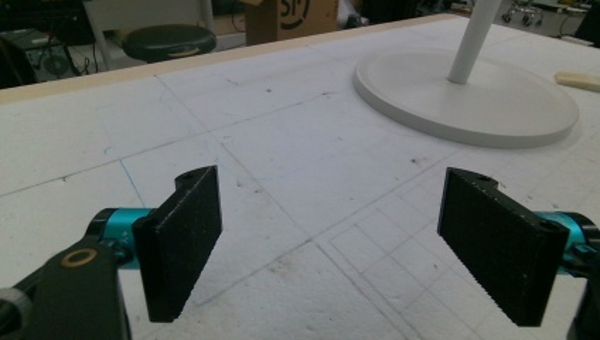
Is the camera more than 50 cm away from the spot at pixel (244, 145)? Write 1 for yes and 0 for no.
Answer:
0
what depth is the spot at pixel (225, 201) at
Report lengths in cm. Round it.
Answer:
18 cm
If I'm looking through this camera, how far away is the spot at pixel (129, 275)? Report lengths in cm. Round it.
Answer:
13 cm
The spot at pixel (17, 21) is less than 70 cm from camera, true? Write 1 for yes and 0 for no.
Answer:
0
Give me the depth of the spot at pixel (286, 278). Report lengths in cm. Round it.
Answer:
14 cm
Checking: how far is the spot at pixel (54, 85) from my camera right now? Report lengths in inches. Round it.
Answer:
12 in
